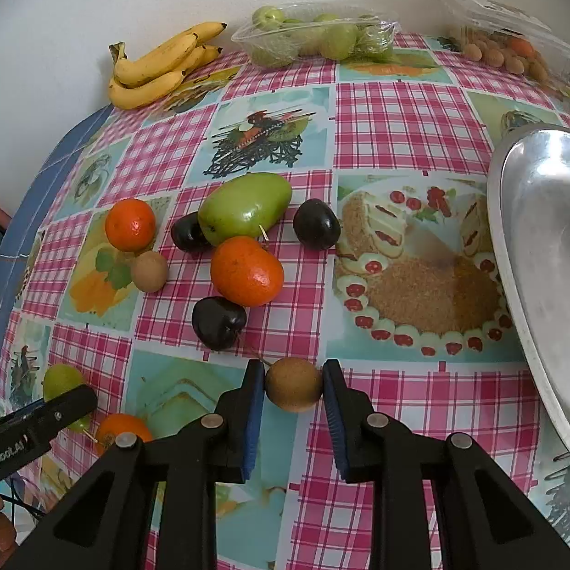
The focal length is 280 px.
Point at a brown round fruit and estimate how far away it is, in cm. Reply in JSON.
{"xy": [292, 382], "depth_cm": 11.3}
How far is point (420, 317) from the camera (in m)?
0.13
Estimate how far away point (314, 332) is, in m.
0.14
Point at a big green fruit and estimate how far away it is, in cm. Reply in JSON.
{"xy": [249, 200], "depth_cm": 14.1}
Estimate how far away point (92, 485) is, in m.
0.04
